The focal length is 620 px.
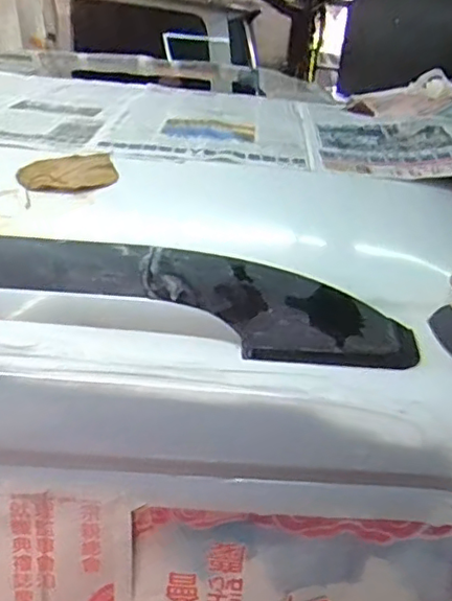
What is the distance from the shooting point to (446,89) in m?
1.239

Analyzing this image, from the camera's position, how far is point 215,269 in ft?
1.734

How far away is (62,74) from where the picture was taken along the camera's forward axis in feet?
4.884

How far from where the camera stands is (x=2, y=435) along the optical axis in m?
0.495

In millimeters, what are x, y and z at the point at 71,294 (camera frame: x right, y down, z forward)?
(-127, -2, 531)

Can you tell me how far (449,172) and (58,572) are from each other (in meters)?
0.721

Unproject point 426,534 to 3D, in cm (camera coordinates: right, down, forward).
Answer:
(16.3, 19.0, 47.0)

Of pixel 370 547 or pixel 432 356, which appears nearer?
pixel 370 547

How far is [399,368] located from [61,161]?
52.8 centimetres

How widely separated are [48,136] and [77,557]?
63.2 centimetres

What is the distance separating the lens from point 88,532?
490 mm

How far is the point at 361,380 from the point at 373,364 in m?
0.024

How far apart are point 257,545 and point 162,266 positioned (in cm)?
24.5

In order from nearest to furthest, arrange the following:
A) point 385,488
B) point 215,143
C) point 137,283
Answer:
point 385,488 < point 137,283 < point 215,143

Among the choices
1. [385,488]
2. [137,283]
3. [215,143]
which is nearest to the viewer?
[385,488]

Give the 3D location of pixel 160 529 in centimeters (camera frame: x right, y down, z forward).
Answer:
(-5.4, 18.9, 49.1)

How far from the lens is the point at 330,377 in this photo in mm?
491

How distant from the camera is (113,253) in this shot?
53.6 centimetres

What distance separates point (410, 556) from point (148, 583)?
224mm

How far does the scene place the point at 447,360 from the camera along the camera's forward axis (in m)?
0.519

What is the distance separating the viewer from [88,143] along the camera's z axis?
3.066 feet
